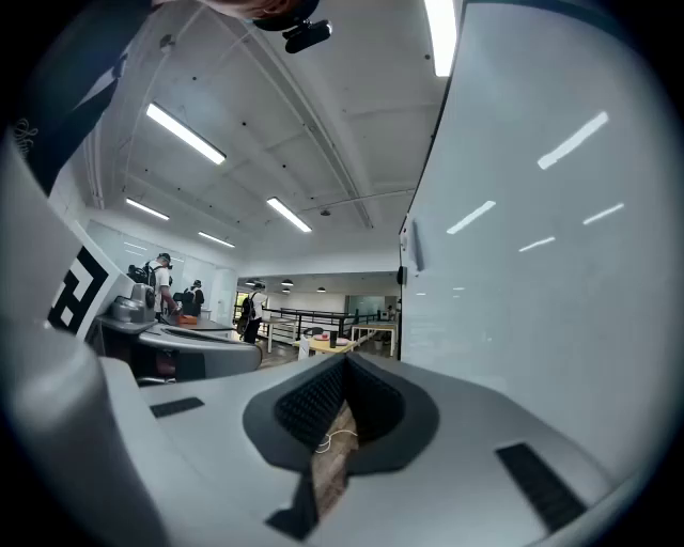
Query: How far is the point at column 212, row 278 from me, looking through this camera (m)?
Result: 4.883 metres.
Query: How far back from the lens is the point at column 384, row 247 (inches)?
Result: 156.0 inches.
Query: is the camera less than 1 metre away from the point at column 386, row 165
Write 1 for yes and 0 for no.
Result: 0
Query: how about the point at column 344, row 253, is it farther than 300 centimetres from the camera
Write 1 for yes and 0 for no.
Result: 1
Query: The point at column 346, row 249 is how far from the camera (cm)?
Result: 427.8 centimetres.
